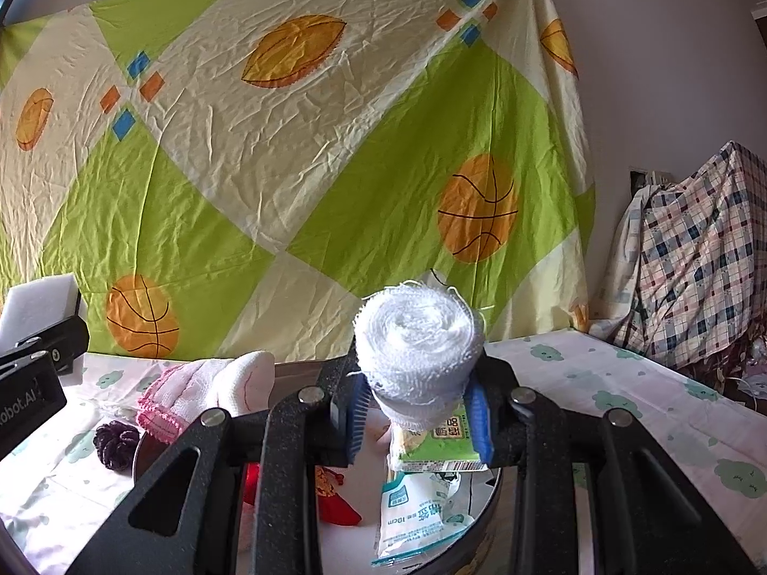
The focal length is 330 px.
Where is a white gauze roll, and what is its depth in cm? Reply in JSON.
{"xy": [420, 338], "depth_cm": 8.4}
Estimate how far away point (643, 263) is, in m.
0.528
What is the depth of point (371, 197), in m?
0.459
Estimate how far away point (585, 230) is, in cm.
52.2
